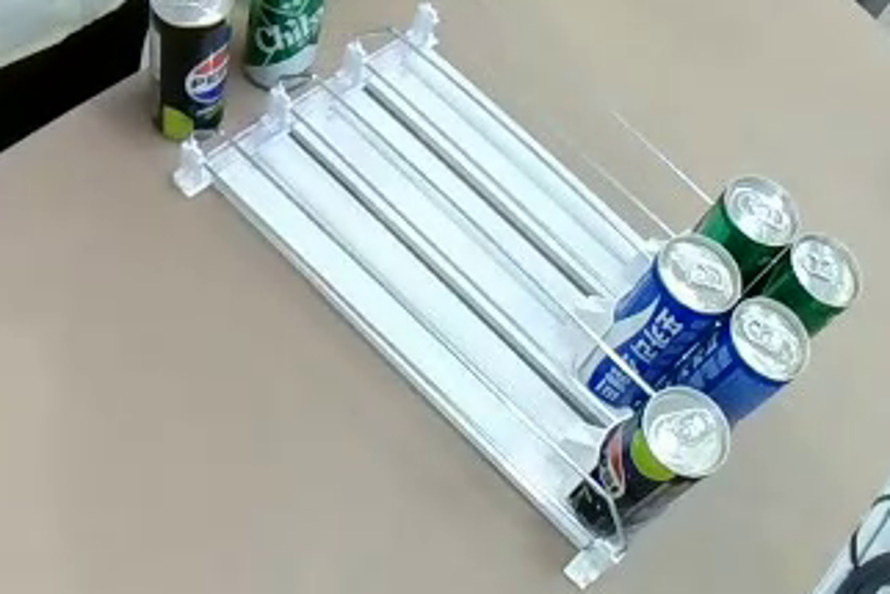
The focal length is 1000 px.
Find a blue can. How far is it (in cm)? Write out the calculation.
Location: (758, 349)
Opposite edges: (716, 330), (775, 392)
Span in pixels = √((775 − 716)² + (392 − 330)²) = 86 px
Real span ≈ 4.8 cm
Distance from the camera = focal length × real span / span in pixels = 1000 × 4.8 / 86 = 55.8 cm
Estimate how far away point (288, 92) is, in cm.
69.1
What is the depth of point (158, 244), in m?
0.62
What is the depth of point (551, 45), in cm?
78.8
